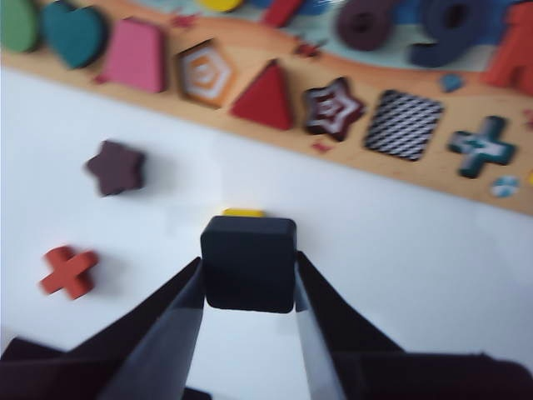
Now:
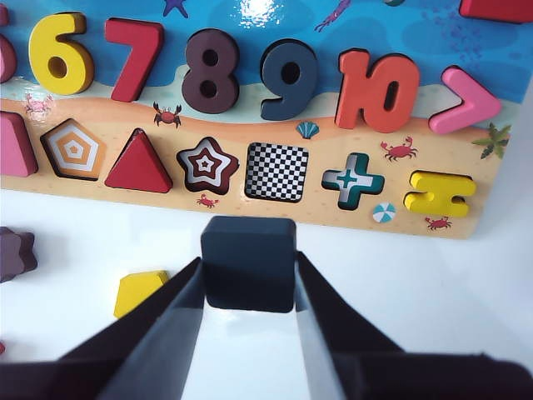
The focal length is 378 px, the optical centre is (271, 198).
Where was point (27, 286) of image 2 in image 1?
[132, 203]
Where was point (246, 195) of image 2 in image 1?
[364, 146]
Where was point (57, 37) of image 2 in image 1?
out of view
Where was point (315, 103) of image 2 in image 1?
[468, 55]
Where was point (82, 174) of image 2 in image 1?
[205, 100]
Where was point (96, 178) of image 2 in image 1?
[218, 106]
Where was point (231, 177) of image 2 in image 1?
[351, 125]
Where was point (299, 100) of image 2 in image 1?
[454, 48]
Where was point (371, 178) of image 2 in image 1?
[501, 147]
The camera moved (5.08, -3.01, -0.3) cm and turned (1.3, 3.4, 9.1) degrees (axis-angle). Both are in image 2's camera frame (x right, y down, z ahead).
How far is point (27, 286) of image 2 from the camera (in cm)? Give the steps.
Same point in image 1: (132, 203)
Lens distortion: small
With the camera's turn undone = (132, 203) rotated by (-1.3, -3.4, -9.1) degrees = (109, 236)
Shift in x = 109 - 27 = 82 px
Pixels from centre = 109 - 271 = -162 px
Depth = (focal length · move right - pixels from centre · move ahead) / shift = (378 · 5.08 - (-162) · (-0.3)) / 82 = (1920.24 - 48.6) / 82 = 1871.64 / 82 = 22.8 cm
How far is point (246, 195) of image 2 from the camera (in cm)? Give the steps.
Same point in image 1: (364, 146)
Lens distortion: small
With the camera's turn undone = (364, 146) rotated by (-1.3, -3.4, -9.1) degrees = (332, 143)
Shift in x = 332 - 246 = 86 px
Pixels from centre = 332 - 271 = 61 px
Depth = (focal length · move right - pixels from centre · move ahead) / shift = (378 · 5.08 - 61 · (-0.3)) / 86 = (1920.24 - (-18.3)) / 86 = 1938.54 / 86 = 22.5 cm
